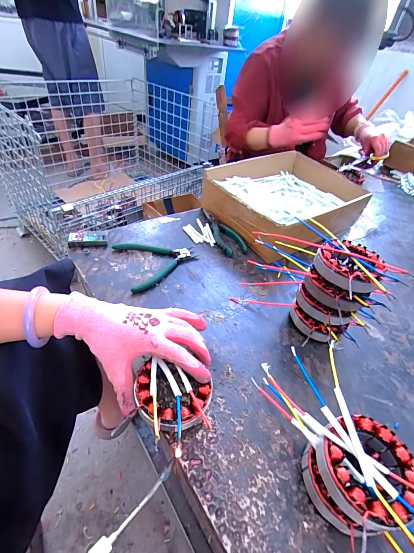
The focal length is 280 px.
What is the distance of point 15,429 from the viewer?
1.081 feet

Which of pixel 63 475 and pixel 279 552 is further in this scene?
pixel 63 475

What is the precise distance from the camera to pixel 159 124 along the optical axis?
145.8 centimetres

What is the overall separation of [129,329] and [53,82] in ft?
4.812

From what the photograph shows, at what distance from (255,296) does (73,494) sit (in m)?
0.685

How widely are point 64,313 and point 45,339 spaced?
53 mm

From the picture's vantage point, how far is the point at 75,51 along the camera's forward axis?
143.2 cm

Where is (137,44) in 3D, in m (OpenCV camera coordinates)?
(-0.362, -1.208, 1.481)

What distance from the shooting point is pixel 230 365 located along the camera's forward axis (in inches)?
14.79

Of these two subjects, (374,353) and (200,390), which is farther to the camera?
(374,353)

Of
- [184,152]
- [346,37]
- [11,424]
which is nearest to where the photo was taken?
[11,424]

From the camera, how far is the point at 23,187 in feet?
3.817

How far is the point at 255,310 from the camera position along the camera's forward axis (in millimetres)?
454

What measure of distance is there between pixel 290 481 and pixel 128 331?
23.1 cm

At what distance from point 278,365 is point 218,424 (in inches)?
4.62

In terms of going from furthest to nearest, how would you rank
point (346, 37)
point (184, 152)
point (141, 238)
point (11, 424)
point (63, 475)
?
1. point (184, 152)
2. point (346, 37)
3. point (63, 475)
4. point (141, 238)
5. point (11, 424)

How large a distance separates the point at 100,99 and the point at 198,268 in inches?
54.67

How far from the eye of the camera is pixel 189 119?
1.327 metres

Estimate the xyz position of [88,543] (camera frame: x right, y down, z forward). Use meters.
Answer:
(-0.266, 0.601, 0.623)

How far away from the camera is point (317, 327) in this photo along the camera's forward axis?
0.405 m

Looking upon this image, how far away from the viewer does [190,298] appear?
453mm

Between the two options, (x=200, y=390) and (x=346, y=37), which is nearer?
(x=200, y=390)

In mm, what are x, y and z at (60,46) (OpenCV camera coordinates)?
(-725, -1138, 1410)
